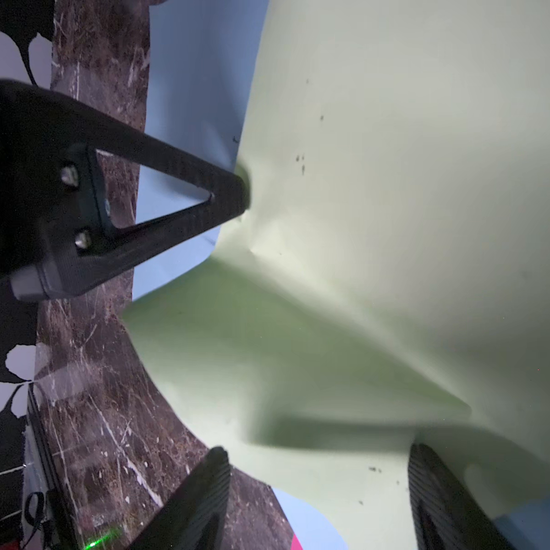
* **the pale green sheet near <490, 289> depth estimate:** 0.08 m
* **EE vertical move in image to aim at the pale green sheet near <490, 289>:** Up
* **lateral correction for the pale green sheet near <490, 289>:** Right
